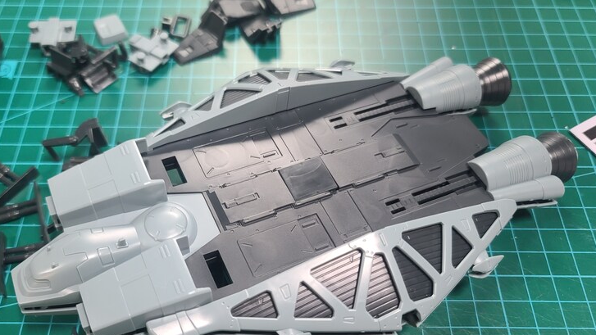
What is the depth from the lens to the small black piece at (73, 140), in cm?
22.1
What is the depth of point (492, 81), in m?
0.218
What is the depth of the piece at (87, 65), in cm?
24.6
